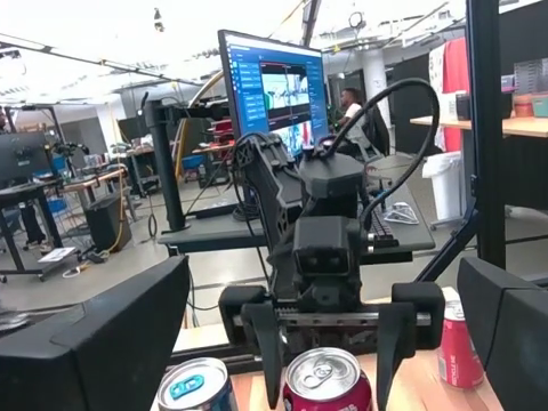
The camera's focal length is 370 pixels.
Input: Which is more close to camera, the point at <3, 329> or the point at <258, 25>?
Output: point at <3, 329>
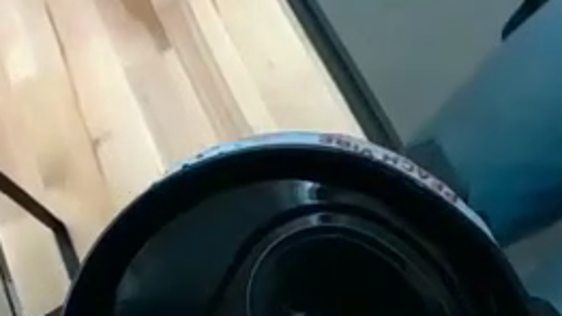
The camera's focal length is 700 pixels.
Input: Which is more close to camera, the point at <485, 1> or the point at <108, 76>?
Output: point at <108, 76>
